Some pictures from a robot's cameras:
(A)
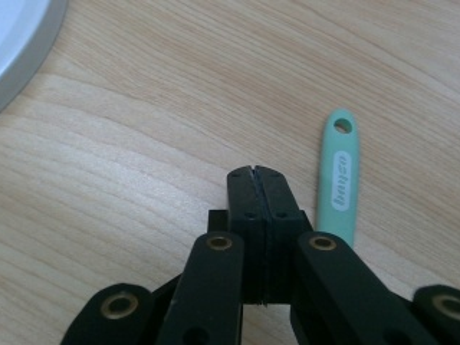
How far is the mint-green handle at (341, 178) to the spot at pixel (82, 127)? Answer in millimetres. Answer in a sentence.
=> The segment joining the mint-green handle at (341, 178) and the spot at pixel (82, 127) has a length of 109mm.
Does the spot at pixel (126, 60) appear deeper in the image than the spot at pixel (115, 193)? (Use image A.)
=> yes
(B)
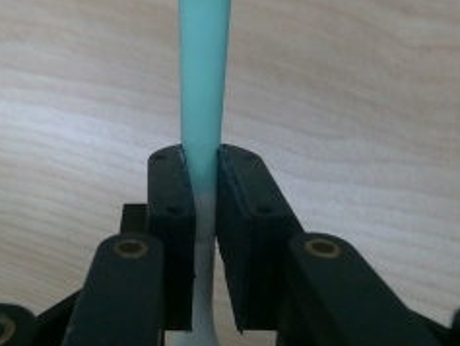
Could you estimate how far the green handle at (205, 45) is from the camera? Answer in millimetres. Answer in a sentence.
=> From the viewpoint of this photo, the green handle at (205, 45) is 81mm away.
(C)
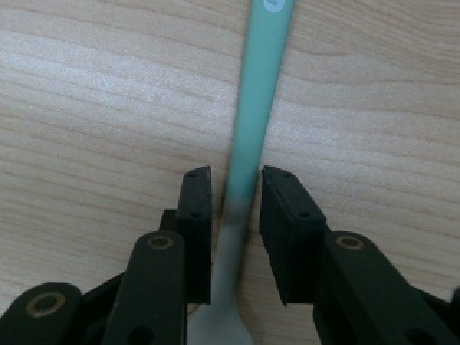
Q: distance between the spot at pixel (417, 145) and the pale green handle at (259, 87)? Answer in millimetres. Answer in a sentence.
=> From the spot at pixel (417, 145) to the pale green handle at (259, 87) it is 65mm.
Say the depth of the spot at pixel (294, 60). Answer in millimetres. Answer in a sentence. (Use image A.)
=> From where the picture was taken, the spot at pixel (294, 60) is about 148mm away.
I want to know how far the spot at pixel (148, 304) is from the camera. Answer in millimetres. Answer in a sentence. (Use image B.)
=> The distance from the camera to the spot at pixel (148, 304) comes out to 58mm.
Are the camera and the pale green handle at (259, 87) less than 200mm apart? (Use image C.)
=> yes
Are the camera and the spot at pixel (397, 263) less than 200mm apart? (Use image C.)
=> yes
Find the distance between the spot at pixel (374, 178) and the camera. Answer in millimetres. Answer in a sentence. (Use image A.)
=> The range from the camera to the spot at pixel (374, 178) is 130mm.
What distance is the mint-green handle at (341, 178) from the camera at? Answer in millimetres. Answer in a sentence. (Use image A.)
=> The distance from the camera to the mint-green handle at (341, 178) is 122mm.
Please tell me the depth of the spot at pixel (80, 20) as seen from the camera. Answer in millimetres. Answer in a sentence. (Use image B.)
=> From the lens, the spot at pixel (80, 20) is about 190mm away.
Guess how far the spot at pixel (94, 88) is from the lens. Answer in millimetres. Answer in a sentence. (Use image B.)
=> Seen from the camera, the spot at pixel (94, 88) lies at a depth of 185mm.
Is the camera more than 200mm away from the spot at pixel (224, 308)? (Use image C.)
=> no
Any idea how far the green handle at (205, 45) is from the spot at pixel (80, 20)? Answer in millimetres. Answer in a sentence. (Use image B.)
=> The vector from the green handle at (205, 45) to the spot at pixel (80, 20) has a length of 136mm.
